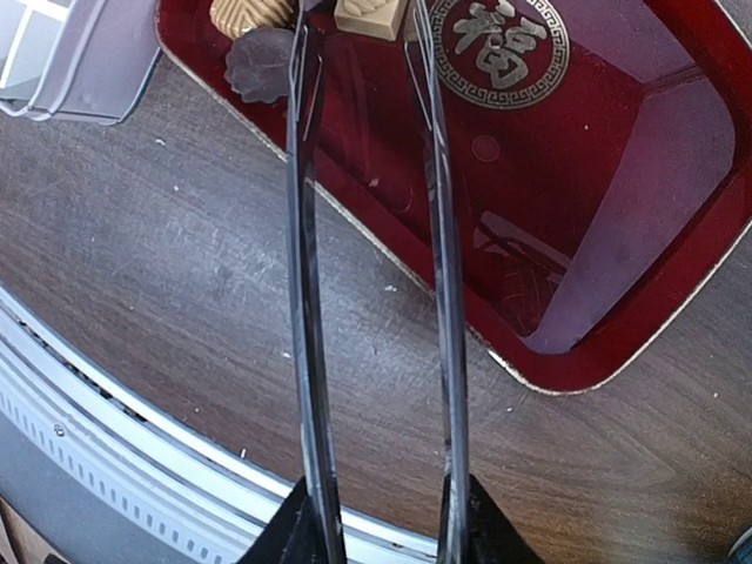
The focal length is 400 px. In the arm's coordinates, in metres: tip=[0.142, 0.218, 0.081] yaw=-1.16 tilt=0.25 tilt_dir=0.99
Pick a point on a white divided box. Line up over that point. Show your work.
White divided box: at (76, 58)
Going straight down, the gripper lands at: (410, 374)
Error right in the image: about -0.120 m
Error up in the image: about 0.136 m
Image right, in the arm's axes = (cos(yaw), sin(yaw)) = (cos(-1.16), sin(-1.16)) = (0.399, -0.917)
Image up, in the arm's axes = (-sin(yaw), cos(yaw)) = (0.917, 0.399)
Move = error right * image right + error up * image up = -0.120 * (0.399, -0.917) + 0.136 * (0.917, 0.399) = (0.077, 0.164) m
Goal = tip + move = (0.142, 0.218) + (0.077, 0.164) = (0.219, 0.382) m
Distance to move = sqrt(0.077^2 + 0.164^2) = 0.181 m
Lined up to begin with (within 0.02 m)? 0.181 >= 0.02, so no
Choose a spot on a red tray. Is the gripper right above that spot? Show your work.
Red tray: at (599, 114)
Going straight down, the gripper lands at: (410, 374)
Error right in the image: about 0.075 m
Error up in the image: about 0.106 m
Image right, in the arm's axes = (cos(yaw), sin(yaw)) = (cos(-1.16), sin(-1.16)) = (0.399, -0.917)
Image up, in the arm's axes = (-sin(yaw), cos(yaw)) = (0.917, 0.399)
Move = error right * image right + error up * image up = 0.075 * (0.399, -0.917) + 0.106 * (0.917, 0.399) = (0.127, -0.026) m
Goal = tip + move = (0.142, 0.218) + (0.127, -0.026) = (0.269, 0.192) m
Distance to move = sqrt(0.127^2 + (-0.026)^2) = 0.130 m
Lined up (within 0.02 m)? 0.130 >= 0.02, so no
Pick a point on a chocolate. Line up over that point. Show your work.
Chocolate: at (260, 55)
Going straight down, the gripper lands at: (410, 374)
Error right in the image: about -0.048 m
Error up in the image: about 0.125 m
Image right, in the arm's axes = (cos(yaw), sin(yaw)) = (cos(-1.16), sin(-1.16)) = (0.399, -0.917)
Image up, in the arm's axes = (-sin(yaw), cos(yaw)) = (0.917, 0.399)
Move = error right * image right + error up * image up = -0.048 * (0.399, -0.917) + 0.125 * (0.917, 0.399) = (0.095, 0.094) m
Goal = tip + move = (0.142, 0.218) + (0.095, 0.094) = (0.237, 0.312) m
Distance to move = sqrt(0.095^2 + 0.094^2) = 0.134 m
Lined up to begin with (within 0.02 m)? 0.134 >= 0.02, so no
